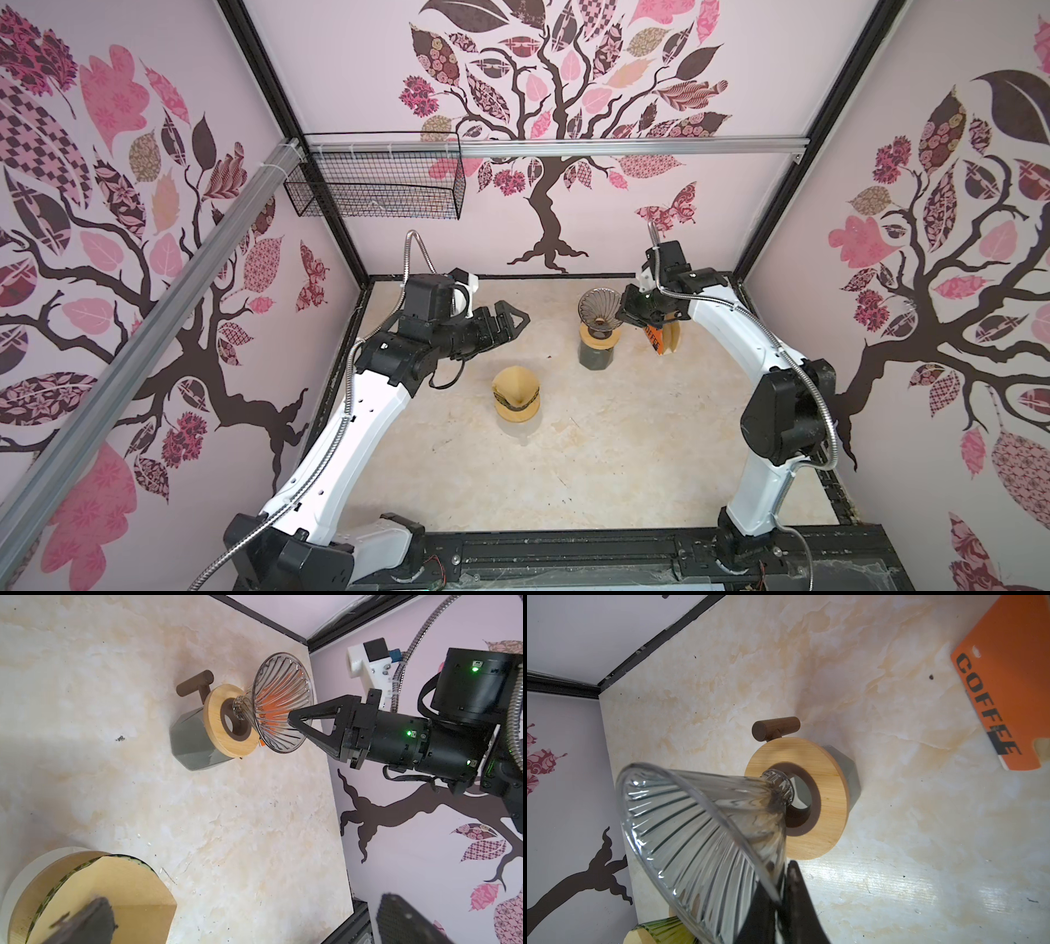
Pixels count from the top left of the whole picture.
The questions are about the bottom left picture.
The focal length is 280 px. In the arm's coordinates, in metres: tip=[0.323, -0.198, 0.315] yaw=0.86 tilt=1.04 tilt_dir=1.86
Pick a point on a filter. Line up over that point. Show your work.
Filter: at (117, 893)
Going straight down, the gripper lands at: (49, 880)
Offset right in the picture ~ 0.029 m
Offset up in the picture ~ -0.007 m
Picture right, in the arm's axes = (cos(yaw), sin(yaw)) = (cos(0.86), sin(0.86)) = (0.652, 0.758)
Picture up, in the arm's axes = (-sin(yaw), cos(yaw)) = (-0.758, 0.652)
Move = offset right * picture right + offset up * picture up = 0.029 * (0.652, 0.758) + (-0.007) * (-0.758, 0.652) = (0.024, 0.017) m
Target = tip + move = (0.323, -0.198) + (0.024, 0.017) = (0.347, -0.181) m
Distance to move = sqrt(0.024**2 + 0.017**2) = 0.029 m
Lined up already (within 0.02 m)? 0.029 >= 0.02, so no
